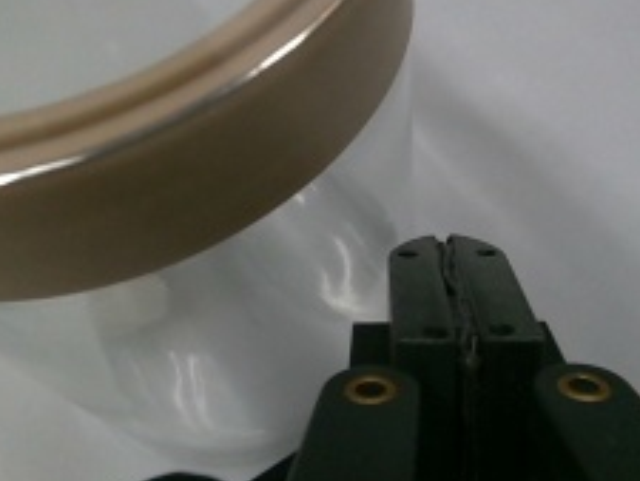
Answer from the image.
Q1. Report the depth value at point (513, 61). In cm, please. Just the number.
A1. 17.6

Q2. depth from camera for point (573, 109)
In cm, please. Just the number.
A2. 16.4

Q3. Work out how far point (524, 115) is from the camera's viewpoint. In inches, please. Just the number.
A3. 6.5

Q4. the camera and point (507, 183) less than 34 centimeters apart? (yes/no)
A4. yes

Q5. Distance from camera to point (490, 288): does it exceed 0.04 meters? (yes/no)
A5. yes

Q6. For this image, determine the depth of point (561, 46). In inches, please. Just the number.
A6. 7.0

